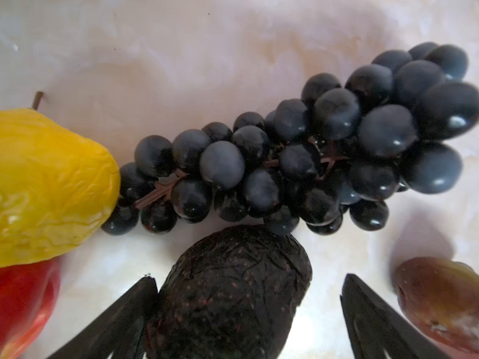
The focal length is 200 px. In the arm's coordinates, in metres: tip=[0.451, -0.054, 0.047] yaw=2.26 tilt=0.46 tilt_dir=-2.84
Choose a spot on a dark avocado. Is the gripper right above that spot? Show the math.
Dark avocado: at (229, 294)
Spot straight below the gripper: (246, 288)
Gap right in the image ≈ -0.010 m
Gap up in the image ≈ 0.008 m (as if seen from straight overhead; perspective puts the point's pixel below the landing spot)
Image right, in the arm's axes = (cos(yaw), sin(yaw)) = (cos(2.26), sin(2.26)) = (-0.636, 0.772)
Image up, in the arm's axes = (-sin(yaw), cos(yaw)) = (-0.772, -0.636)
Move = gap right * image right + gap up * image up = -0.010 * (-0.636, 0.772) + 0.008 * (-0.772, -0.636) = (0.000, -0.013) m
Target = tip + move = (0.451, -0.054) + (0.000, -0.013) = (0.451, -0.067) m
Distance to move = sqrt(0.000^2 + (-0.013)^2) = 0.013 m
Lined up (within 0.02 m)? 0.013 < 0.02, so yes
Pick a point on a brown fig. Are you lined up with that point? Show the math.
Brown fig: at (452, 301)
Spot straight below the gripper: (246, 288)
Gap right in the image ≈ 0.115 m
Gap up in the image ≈ -0.018 m
Image right, in the arm's axes = (cos(yaw), sin(yaw)) = (cos(2.26), sin(2.26)) = (-0.636, 0.772)
Image up, in the arm's axes = (-sin(yaw), cos(yaw)) = (-0.772, -0.636)
Move = gap right * image right + gap up * image up = 0.115 * (-0.636, 0.772) + (-0.018) * (-0.772, -0.636) = (-0.059, 0.100) m
Target = tip + move = (0.451, -0.054) + (-0.059, 0.100) = (0.392, 0.046) m
Distance to move = sqrt((-0.059)^2 + 0.100^2) = 0.116 m
Lined up (within 0.02 m)? 0.116 >= 0.02, so no
